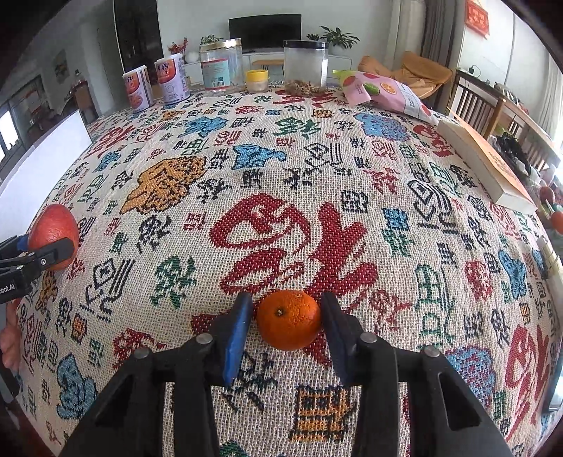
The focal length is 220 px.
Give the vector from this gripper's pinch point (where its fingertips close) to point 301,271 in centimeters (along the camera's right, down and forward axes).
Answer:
(1.0, -1.7, 1.1)

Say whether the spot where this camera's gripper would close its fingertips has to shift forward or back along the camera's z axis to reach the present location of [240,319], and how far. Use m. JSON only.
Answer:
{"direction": "back", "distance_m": 0.036}

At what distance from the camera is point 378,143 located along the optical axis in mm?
238

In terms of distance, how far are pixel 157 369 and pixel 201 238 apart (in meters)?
0.11

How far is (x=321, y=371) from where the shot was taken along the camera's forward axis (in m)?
0.10

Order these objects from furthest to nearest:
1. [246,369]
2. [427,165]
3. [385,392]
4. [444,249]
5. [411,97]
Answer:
[411,97]
[427,165]
[444,249]
[246,369]
[385,392]

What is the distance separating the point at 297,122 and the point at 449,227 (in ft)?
0.77

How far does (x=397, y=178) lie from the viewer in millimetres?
177

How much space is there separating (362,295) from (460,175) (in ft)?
0.79

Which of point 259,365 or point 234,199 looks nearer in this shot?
point 259,365

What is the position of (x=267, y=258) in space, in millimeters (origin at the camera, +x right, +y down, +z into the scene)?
(-12, 11, 146)

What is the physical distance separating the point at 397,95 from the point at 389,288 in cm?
36.7

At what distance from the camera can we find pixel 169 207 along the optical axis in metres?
0.18

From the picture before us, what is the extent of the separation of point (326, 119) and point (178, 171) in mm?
216

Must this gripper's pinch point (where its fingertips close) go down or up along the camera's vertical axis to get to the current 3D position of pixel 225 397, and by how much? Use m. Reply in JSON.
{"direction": "down", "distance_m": 0.050}

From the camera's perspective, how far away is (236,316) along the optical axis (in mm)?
95

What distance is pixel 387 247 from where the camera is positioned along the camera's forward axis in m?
0.15

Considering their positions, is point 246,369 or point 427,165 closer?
point 246,369

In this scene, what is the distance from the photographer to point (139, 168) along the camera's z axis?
0.22m

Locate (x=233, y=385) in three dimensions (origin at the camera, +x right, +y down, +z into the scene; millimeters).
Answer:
(-28, 80, 99)

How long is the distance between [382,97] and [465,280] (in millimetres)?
331

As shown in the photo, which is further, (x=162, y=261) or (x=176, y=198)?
(x=176, y=198)

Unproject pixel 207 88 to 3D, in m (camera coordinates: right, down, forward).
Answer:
(-0.167, -0.332, 0.360)

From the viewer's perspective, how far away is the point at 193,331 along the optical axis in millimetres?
117

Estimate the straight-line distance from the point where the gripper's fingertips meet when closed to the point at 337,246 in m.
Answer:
0.05

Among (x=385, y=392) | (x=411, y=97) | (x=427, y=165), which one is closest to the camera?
(x=385, y=392)

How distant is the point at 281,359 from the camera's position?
10.8 cm
